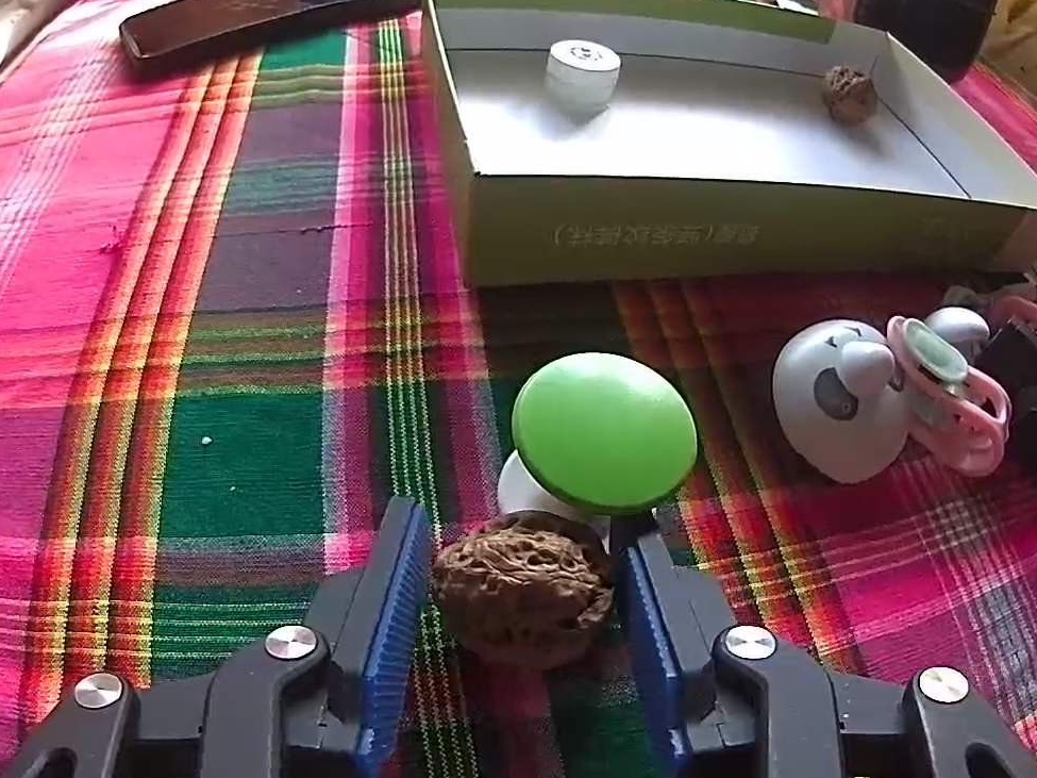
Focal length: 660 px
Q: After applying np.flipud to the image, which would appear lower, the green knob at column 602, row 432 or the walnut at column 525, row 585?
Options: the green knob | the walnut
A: the green knob
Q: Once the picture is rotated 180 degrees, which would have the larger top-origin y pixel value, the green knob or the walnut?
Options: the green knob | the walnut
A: the green knob
